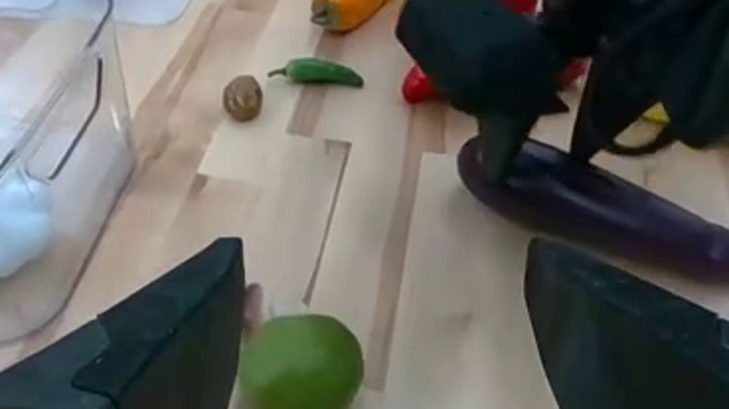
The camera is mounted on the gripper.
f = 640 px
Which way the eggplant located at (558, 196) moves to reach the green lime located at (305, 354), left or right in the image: left.
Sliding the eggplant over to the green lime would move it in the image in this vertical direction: down.
